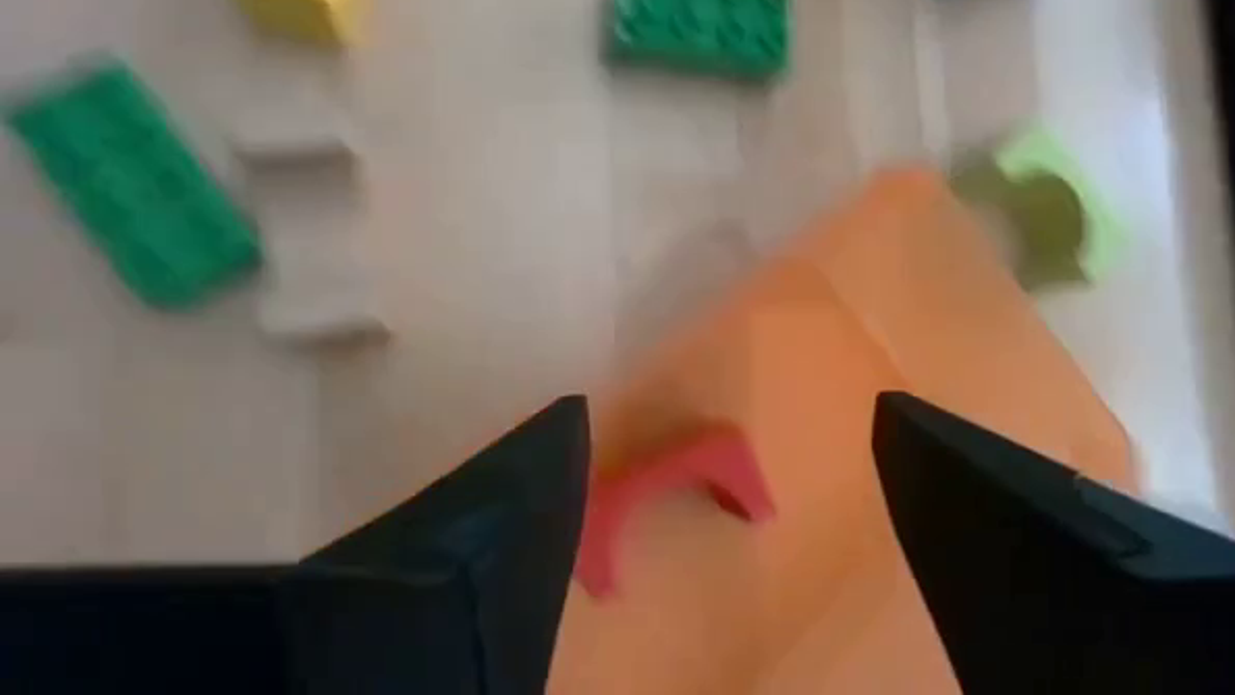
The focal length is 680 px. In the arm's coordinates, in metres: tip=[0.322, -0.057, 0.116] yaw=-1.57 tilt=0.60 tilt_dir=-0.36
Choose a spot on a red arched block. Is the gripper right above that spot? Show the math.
Red arched block: at (717, 459)
Spot straight below the gripper: (611, 443)
Offset right in the image ≈ 0.027 m
Offset up in the image ≈ -0.005 m
Image right, in the arm's axes = (cos(yaw), sin(yaw)) = (cos(-1.57), sin(-1.57)) = (0.001, -1.000)
Image up, in the arm's axes = (-sin(yaw), cos(yaw)) = (1.000, 0.001)
Move = offset right × image right + offset up × image up = 0.027 × (0.001, -1.000) + (-0.005) × (1.000, 0.001) = (-0.005, -0.027) m
Goal = tip + move = (0.322, -0.057) + (-0.005, -0.027) = (0.317, -0.084) m
Length of the move = √((-0.005)² + (-0.027)²) = 0.027 m
Lined up (within 0.02 m)? 0.027 ≥ 0.02, so no
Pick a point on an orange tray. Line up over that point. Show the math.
Orange tray: at (937, 322)
Spot straight below the gripper: (611, 443)
Offset right in the image ≈ 0.108 m
Offset up in the image ≈ 0.041 m
Image right, in the arm's axes = (cos(yaw), sin(yaw)) = (cos(-1.57), sin(-1.57)) = (0.001, -1.000)
Image up, in the arm's axes = (-sin(yaw), cos(yaw)) = (1.000, 0.001)
Move = offset right × image right + offset up × image up = 0.108 × (0.001, -1.000) + 0.041 × (1.000, 0.001) = (0.041, -0.108) m
Goal = tip + move = (0.322, -0.057) + (0.041, -0.108) = (0.363, -0.165) m
Length of the move = √(0.041² + (-0.108)²) = 0.116 m
Lined up already (within 0.02 m)? 0.116 ≥ 0.02, so no
